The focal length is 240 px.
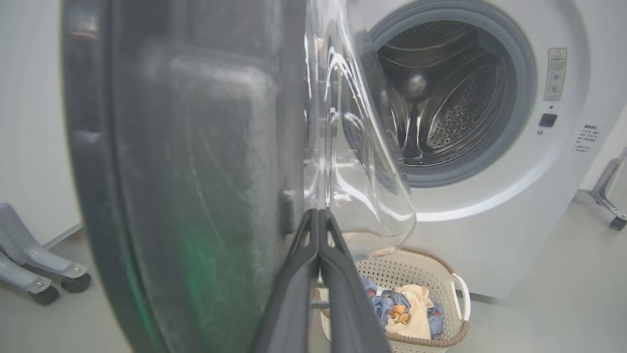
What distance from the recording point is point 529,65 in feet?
1.170

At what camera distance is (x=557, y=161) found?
1.284 ft

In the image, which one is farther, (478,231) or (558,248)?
(558,248)

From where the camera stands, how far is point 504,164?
43.6 cm

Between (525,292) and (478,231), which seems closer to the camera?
(478,231)

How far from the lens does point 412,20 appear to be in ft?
1.227

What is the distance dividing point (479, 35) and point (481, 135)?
176 mm

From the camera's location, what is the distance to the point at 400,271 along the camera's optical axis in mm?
576

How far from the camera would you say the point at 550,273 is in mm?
668

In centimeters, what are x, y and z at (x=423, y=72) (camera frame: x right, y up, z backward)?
(30.8, 31.6, -64.3)

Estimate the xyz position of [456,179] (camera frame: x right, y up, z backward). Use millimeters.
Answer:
(292, 18, -475)

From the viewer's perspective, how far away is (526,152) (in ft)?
1.365

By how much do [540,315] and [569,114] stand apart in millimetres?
497

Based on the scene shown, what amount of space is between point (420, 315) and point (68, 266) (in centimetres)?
90.0

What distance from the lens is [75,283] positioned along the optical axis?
24.01 inches

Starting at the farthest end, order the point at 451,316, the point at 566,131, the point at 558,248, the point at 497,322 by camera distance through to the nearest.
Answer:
1. the point at 558,248
2. the point at 497,322
3. the point at 451,316
4. the point at 566,131

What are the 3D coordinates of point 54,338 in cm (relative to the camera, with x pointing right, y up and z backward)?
(-55.7, -32.6, -48.9)

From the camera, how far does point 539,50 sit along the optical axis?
0.344 metres

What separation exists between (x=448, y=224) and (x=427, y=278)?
13.9 cm

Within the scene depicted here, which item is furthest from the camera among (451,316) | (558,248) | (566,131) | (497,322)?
(558,248)

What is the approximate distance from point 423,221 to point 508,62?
0.321 meters

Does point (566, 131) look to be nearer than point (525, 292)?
Yes

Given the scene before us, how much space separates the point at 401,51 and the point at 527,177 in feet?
1.413
